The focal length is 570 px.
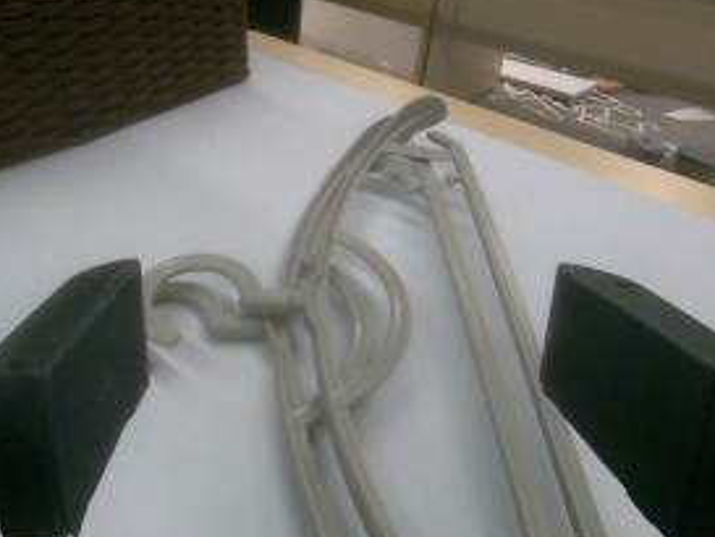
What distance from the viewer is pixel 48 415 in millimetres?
63

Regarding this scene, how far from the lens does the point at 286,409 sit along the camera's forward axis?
0.245 meters

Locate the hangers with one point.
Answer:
[396,318]

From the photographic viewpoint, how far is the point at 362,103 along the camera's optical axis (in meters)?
0.517

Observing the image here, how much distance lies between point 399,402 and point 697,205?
0.335 m

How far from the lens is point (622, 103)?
2309mm

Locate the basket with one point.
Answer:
[1, 58]

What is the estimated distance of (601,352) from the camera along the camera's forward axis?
93 millimetres

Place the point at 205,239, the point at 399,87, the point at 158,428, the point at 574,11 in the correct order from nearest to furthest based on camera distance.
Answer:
the point at 158,428, the point at 205,239, the point at 399,87, the point at 574,11

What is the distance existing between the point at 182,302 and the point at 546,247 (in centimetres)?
22.6

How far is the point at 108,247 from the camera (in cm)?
32.6

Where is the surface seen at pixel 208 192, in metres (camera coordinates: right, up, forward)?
(-0.103, 0.052, 0.381)

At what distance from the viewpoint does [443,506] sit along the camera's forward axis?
23.0 centimetres

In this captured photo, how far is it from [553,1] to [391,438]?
1.653 meters

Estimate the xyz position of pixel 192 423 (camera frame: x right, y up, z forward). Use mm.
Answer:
(-72, -67, 243)

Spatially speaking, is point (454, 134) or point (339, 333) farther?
point (454, 134)

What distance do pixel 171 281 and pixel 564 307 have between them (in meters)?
0.246

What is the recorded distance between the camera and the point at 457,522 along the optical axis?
0.225 m

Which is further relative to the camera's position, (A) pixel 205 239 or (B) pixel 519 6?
(B) pixel 519 6
